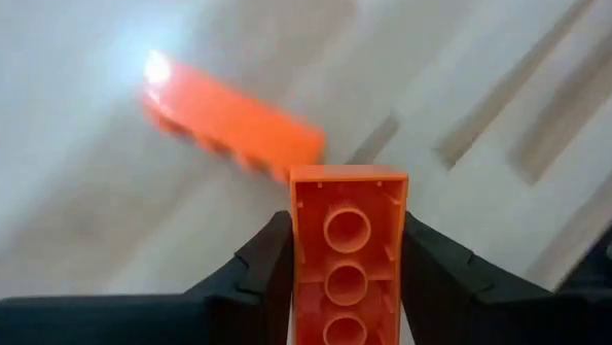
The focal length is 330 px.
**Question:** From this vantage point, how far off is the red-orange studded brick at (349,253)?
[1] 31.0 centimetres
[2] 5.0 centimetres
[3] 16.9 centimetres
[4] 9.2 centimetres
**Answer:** 4

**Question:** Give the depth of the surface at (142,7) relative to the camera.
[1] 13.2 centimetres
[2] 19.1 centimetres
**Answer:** 1

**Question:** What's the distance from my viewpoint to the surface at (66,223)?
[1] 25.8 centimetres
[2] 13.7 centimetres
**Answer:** 2

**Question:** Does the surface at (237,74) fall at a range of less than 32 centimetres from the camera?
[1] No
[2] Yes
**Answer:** 2

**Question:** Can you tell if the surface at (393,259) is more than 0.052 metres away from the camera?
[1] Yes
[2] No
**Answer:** 1

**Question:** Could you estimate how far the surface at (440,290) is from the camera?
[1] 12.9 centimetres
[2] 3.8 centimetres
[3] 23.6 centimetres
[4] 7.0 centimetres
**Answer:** 4

